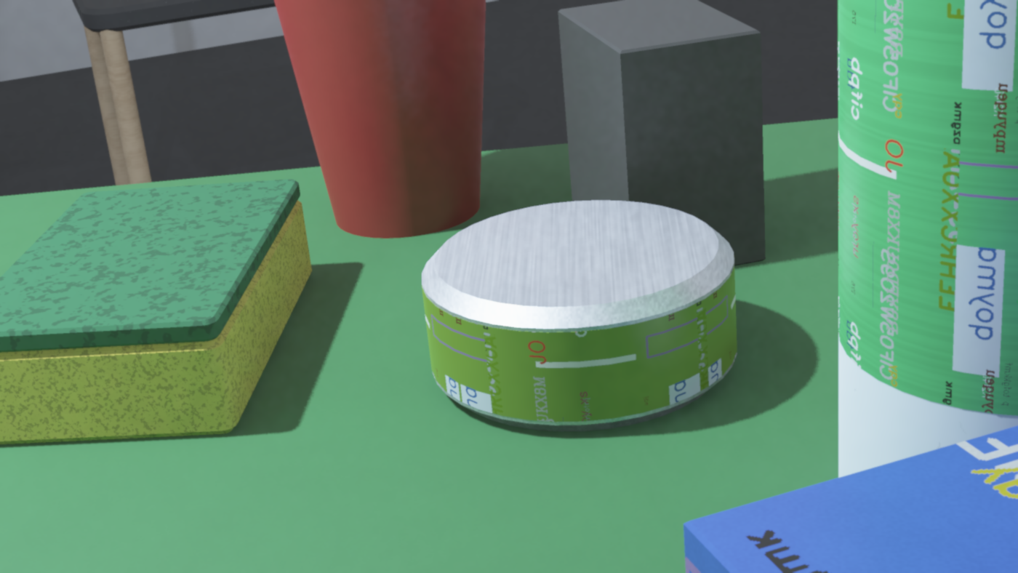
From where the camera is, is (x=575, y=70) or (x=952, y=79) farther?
(x=575, y=70)

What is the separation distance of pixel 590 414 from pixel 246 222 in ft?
0.444

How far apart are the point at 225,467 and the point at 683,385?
0.391 ft

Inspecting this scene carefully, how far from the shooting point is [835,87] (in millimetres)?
2854

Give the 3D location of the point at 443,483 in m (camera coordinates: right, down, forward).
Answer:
(-0.016, 0.048, 0.357)

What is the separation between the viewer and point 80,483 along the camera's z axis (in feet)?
1.225

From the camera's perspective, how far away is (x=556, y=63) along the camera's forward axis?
321.5 centimetres

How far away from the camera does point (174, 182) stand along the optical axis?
600 millimetres

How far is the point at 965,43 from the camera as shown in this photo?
0.260m

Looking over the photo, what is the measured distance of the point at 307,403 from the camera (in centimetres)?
40.4

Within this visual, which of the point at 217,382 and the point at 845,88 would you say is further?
the point at 217,382

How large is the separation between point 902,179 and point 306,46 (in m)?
0.263

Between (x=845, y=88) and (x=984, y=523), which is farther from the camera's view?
(x=845, y=88)

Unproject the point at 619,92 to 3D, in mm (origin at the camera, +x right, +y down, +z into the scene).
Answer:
(33, -58, 439)

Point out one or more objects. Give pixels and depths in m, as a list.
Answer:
- box (667, 113): 0.442 m

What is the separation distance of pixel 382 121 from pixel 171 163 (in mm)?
2361

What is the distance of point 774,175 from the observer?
543 millimetres

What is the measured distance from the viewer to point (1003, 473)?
0.803 ft
